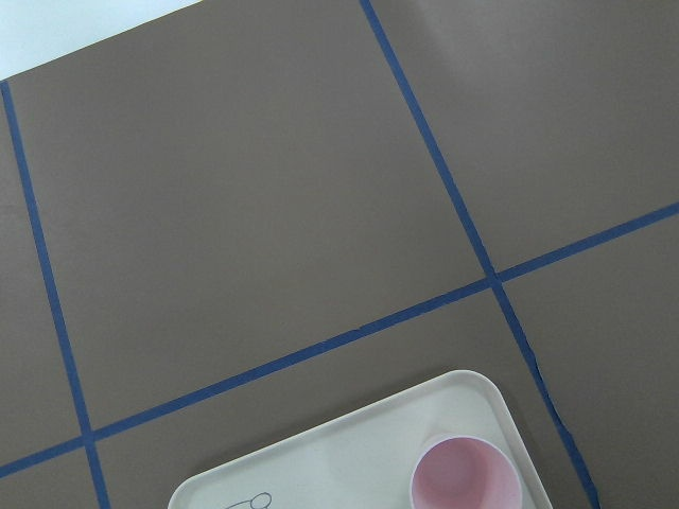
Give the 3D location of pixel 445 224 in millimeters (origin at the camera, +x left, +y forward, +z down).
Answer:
(-100, 468, -32)

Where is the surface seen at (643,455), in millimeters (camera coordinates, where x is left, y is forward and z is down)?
(-255, 412, 166)

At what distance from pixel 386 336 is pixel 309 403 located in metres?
0.09

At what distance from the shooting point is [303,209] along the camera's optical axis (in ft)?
1.58

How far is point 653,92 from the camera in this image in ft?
1.57

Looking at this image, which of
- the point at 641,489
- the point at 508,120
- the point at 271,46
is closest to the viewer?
the point at 641,489

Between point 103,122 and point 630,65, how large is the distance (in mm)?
541

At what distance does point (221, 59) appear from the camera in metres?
0.53

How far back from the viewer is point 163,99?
0.52 m

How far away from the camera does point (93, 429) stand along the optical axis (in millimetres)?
455

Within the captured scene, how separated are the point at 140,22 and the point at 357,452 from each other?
507 mm

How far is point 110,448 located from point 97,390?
0.05 metres

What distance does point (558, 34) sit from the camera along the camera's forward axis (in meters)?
0.50

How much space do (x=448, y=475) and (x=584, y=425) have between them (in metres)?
0.12

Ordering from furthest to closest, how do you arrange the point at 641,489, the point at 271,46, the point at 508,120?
1. the point at 271,46
2. the point at 508,120
3. the point at 641,489

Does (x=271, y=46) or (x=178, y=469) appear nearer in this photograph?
(x=178, y=469)

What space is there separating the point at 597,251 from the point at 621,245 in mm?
22

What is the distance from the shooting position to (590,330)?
43.7cm

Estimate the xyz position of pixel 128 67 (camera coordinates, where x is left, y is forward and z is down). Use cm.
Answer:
(22.8, 53.2, -20.6)

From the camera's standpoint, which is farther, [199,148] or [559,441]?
[199,148]

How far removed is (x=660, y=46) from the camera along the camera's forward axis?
0.49 m

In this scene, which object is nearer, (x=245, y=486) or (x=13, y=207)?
(x=245, y=486)

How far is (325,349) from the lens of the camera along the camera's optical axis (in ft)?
1.49
